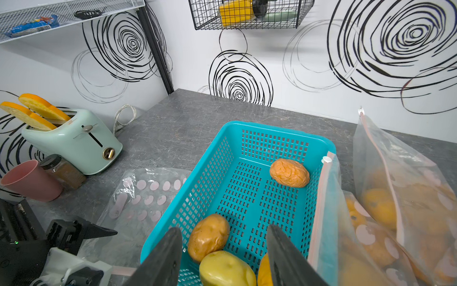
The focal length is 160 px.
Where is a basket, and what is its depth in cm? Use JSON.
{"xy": [230, 187], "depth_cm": 41.8}
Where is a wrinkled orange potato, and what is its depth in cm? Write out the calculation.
Pixel: (208, 237)
Endpoints: (187, 250), (228, 224)
Span in the image = sqrt((228 - 187)**2 + (250 - 224)**2) = 49 px
Actual span ~ 8.7 cm
Distance from the camera = focal length * actual span / span in the image = 160 * 8.7 / 49 = 28.4 cm
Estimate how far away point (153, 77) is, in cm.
82.3
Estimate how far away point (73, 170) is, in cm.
47.2
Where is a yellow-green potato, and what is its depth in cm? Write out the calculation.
Pixel: (224, 270)
Endpoints: (199, 268), (250, 268)
Span in the image = 250 - 199 = 51 px
Actual span ~ 8.2 cm
Distance from the camera = focal length * actual span / span in the image = 160 * 8.2 / 51 = 25.7 cm
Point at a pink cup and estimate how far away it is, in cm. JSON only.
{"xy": [48, 188], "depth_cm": 44.6}
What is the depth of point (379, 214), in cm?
25.5
